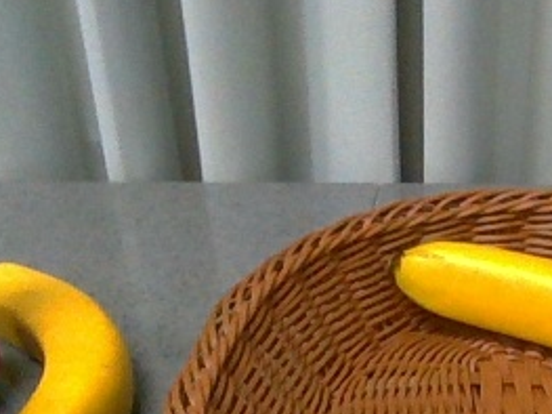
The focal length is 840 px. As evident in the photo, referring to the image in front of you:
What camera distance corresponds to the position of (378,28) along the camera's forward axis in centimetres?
61.2

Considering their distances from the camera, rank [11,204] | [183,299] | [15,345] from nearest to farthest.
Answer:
[15,345], [183,299], [11,204]

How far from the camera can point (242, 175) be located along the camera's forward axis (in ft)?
2.232

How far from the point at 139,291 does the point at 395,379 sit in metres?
0.189

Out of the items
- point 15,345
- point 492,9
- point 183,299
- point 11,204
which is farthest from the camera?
point 11,204

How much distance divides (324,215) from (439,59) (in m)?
0.142

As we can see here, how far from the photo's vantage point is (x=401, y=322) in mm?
411

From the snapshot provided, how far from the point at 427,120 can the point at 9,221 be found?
0.310m

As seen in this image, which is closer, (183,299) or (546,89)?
(183,299)

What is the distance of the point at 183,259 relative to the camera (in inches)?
21.44

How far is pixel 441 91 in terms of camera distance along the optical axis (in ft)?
2.050

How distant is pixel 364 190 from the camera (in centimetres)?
63.5

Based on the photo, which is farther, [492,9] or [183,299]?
[492,9]

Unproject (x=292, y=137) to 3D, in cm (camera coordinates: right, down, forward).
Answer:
(1.5, -5.4, 68.5)

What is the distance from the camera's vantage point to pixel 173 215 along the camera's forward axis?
2.017ft

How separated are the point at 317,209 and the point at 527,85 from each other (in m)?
0.192

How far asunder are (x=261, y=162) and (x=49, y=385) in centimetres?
34.7

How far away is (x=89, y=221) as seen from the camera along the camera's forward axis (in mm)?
613

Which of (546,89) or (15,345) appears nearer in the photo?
(15,345)

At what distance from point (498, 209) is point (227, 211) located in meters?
0.247

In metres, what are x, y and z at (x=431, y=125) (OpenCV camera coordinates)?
(0.118, -0.062, 0.638)

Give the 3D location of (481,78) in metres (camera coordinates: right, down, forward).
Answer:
(0.153, -0.095, 0.625)

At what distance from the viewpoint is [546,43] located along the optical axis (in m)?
0.625
